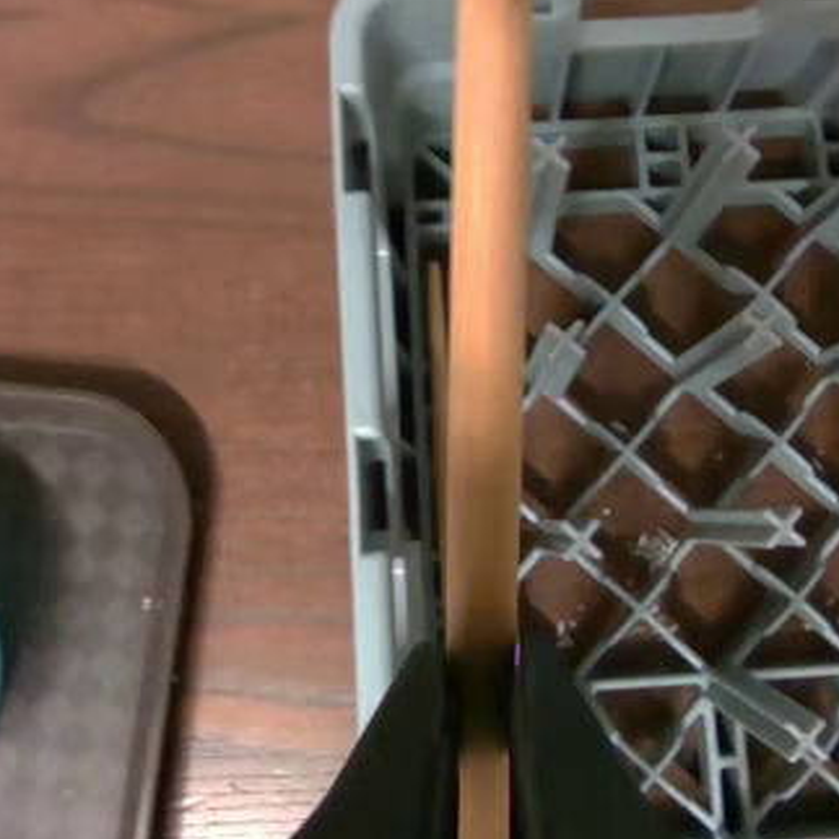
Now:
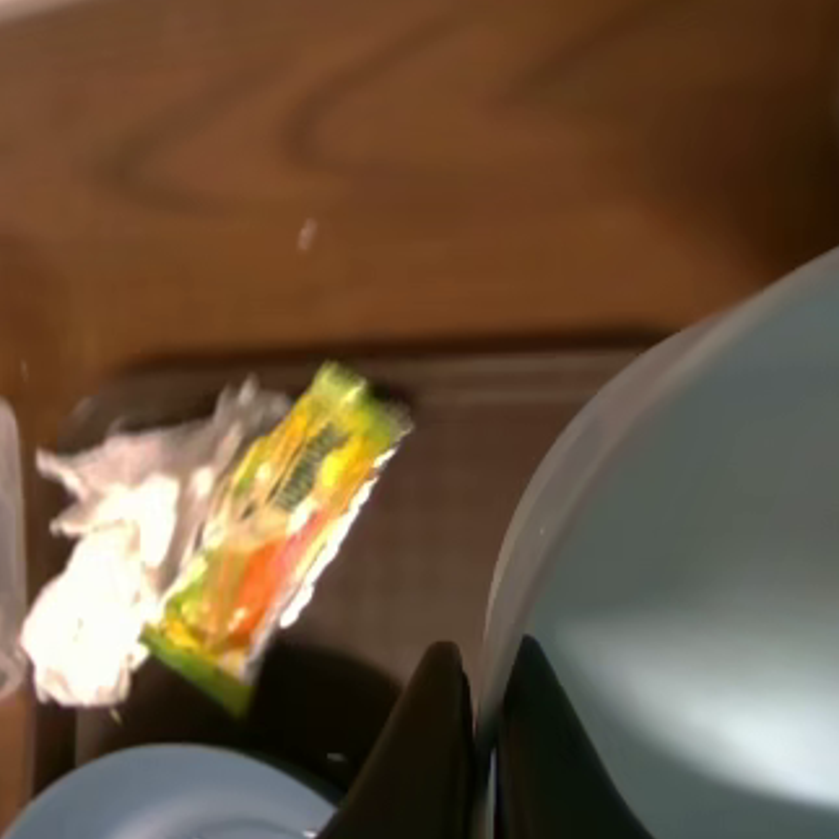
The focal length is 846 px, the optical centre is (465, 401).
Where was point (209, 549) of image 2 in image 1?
out of view
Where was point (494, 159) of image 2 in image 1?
[10, 169]
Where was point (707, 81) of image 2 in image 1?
[236, 131]
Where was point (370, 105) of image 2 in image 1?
out of view
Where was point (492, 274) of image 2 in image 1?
out of view
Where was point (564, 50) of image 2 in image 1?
[103, 69]
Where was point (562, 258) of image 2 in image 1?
[58, 285]
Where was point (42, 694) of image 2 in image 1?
out of view
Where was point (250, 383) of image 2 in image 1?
out of view
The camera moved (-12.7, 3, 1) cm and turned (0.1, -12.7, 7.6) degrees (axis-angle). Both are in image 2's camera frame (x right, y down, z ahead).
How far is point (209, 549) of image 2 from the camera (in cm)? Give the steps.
Same point in image 1: out of view, so can't triangulate
Depth ≈ 32.9 cm
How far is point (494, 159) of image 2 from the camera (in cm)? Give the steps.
Same point in image 1: (10, 169)
Lens distortion: small
Without the rotation = (10, 169) rotated by (-0.1, 12.7, -7.6) degrees = (206, 236)
Shift in x = 206 − 494 = -288 px
Pixels from centre = 206 − 465 = -259 px
Depth = (focal length × move right − pixels from centre × move ahead) ÷ shift = (846 × (-12.7) − (-259) × 1) ÷ (-288) = (-10744.2 − (-259)) ÷ (-288) = -10485.2 ÷ (-288) = 36.4 cm
